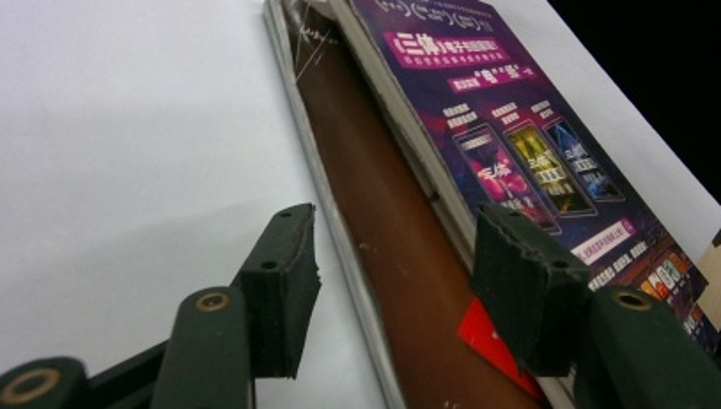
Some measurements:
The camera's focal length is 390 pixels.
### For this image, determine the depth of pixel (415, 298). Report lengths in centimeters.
Looks like 15.1 centimeters.

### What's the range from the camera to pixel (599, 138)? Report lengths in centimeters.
Maybe 34.5 centimeters.

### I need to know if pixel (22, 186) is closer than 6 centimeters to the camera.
no

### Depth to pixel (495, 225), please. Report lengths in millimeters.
92 millimeters from the camera.

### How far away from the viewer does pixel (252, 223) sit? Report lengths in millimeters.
About 140 millimeters from the camera.

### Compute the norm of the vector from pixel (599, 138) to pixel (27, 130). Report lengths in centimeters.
roughly 39.3 centimeters

